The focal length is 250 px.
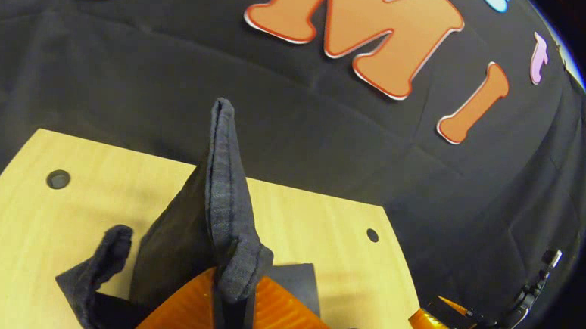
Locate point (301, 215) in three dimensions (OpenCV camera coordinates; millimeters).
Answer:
(29, 167, 698)

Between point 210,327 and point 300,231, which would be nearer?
point 210,327

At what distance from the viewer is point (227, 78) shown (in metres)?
0.417

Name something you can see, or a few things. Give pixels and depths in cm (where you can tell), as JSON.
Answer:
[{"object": "jeans", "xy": [219, 212], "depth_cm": 12.2}, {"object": "bench", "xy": [30, 258]}]

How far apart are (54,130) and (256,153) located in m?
0.593

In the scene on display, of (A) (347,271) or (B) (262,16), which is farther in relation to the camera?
(A) (347,271)

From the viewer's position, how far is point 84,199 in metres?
0.365

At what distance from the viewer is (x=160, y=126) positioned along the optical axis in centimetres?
49.3

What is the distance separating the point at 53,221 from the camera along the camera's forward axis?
284 mm

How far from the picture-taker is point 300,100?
0.483m

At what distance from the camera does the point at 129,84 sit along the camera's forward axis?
1.271ft

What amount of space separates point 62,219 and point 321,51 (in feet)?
2.057

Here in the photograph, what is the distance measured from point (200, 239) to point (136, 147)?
1.772 ft

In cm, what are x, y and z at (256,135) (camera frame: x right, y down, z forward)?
(-8.3, -7.8, 55.0)

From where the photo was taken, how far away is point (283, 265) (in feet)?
1.696

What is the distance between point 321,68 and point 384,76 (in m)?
0.141

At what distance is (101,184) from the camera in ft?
1.360

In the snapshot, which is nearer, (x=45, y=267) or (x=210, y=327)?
(x=210, y=327)
